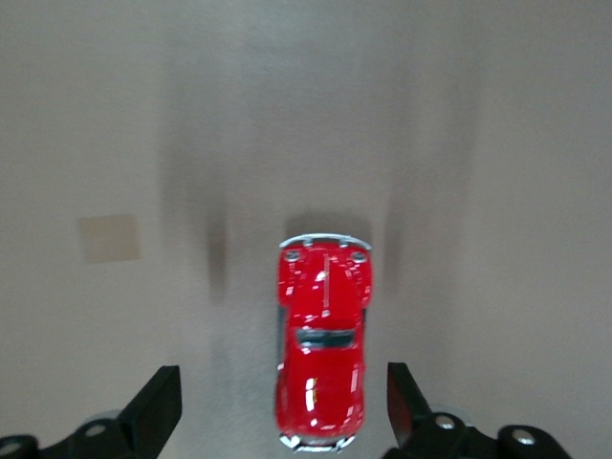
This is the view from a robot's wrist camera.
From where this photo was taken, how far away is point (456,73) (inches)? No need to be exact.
7 inches
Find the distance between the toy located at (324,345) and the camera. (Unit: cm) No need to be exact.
16 centimetres
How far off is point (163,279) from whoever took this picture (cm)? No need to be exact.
19 centimetres
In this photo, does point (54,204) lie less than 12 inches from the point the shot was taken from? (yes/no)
Yes
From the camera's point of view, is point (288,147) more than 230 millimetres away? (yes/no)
No
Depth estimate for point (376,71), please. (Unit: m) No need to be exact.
0.17 metres
